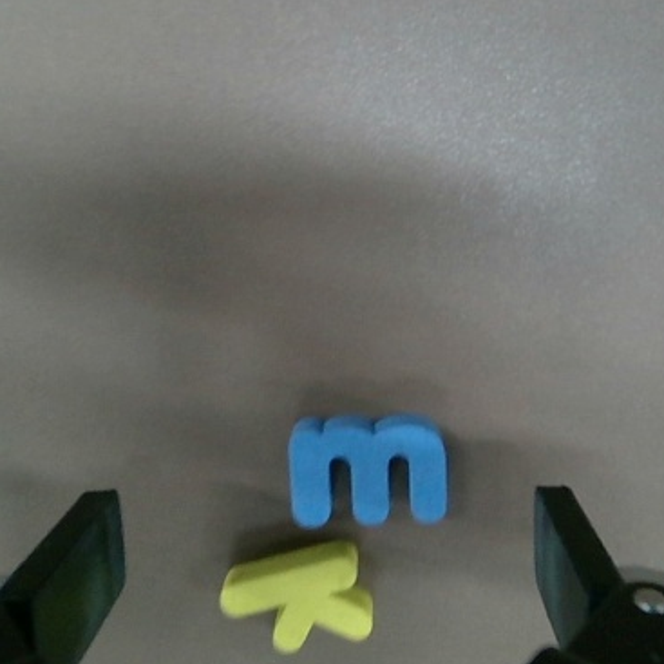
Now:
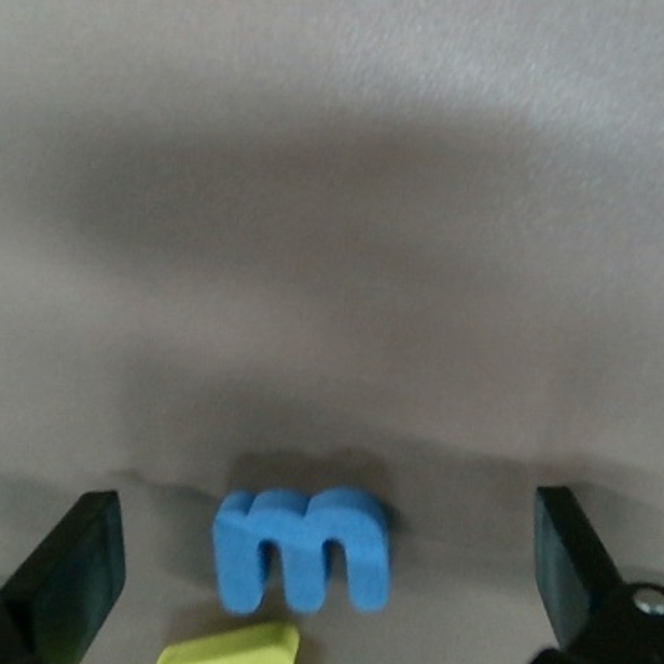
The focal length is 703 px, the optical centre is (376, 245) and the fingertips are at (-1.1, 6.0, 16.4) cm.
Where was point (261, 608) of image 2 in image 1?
[330, 521]
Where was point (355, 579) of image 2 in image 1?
[417, 493]
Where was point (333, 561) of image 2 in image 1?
[398, 477]
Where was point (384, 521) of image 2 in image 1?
[444, 441]
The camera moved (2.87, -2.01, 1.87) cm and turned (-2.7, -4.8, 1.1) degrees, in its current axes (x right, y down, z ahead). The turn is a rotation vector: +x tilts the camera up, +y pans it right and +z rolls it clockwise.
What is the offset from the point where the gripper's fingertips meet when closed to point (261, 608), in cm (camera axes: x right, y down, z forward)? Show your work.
Same point in image 1: (330, 521)
Lens distortion: small
Without the rotation = (330, 521) rotated by (2.7, 4.8, -1.1) degrees = (394, 483)
Shift in x = 394 − 261 = 133 px
Pixels from centre = 394 − 376 = 18 px
Depth = (focal length × move right − pixels from centre × move ahead) / shift = (703 × 2.87 − 18 × 1.87) / 133 = (2017.61 − 33.66) / 133 = 1983.95 / 133 = 14.9 cm
Right of the camera = (x − centre x) × depth / focal length = (261 − 376) × 14.9 / 703 = -2.4 cm
Down from the camera = (y − centre y) × depth / focal length = (608 − 245) × 14.9 / 703 = 7.7 cm
Offset = (right, down, depth) − fingertips = (-2.4, 7.7, 14.9) − (-1.1, 6.0, 16.4) = (-1.3, 1.7, -1.5) cm
Would the fingertips close on that exact spot? maybe
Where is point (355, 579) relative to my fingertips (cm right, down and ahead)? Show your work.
Same point in image 1: (417, 493)
Lens distortion: small
Without the rotation = (417, 493) rotated by (2.7, 4.8, -1.1) degrees = (480, 457)
Shift in x = 480 − 355 = 125 px
Pixels from centre = 480 − 376 = 104 px
Depth = (focal length × move right − pixels from centre × move ahead) / shift = (703 × 2.87 − 104 × 1.87) / 125 = (2017.61 − 194.48) / 125 = 1823.13 / 125 = 14.6 cm
Right of the camera = (x − centre x) × depth / focal length = (355 − 376) × 14.6 / 703 = -0.4 cm
Down from the camera = (y − centre y) × depth / focal length = (579 − 245) × 14.6 / 703 = 6.9 cm
Offset = (right, down, depth) − fingertips = (-0.4, 6.9, 14.6) − (-1.1, 6.0, 16.4) = (0.7, 0.9, -1.8) cm
Would the fingertips close on that exact spot? yes
